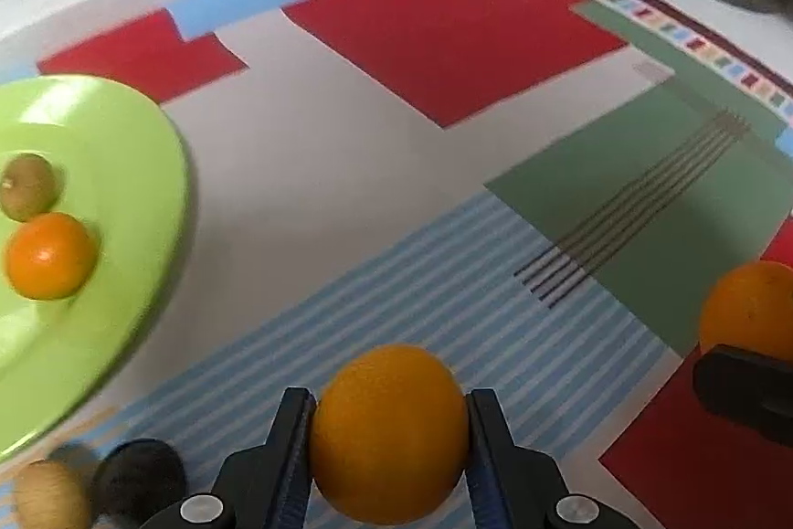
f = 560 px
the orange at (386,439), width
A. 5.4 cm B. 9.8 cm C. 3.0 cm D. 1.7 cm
C
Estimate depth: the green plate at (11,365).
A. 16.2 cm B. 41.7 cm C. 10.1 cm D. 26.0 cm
A
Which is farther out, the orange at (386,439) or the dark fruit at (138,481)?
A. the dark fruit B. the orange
A
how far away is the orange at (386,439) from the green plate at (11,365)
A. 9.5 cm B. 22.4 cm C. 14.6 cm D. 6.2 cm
C
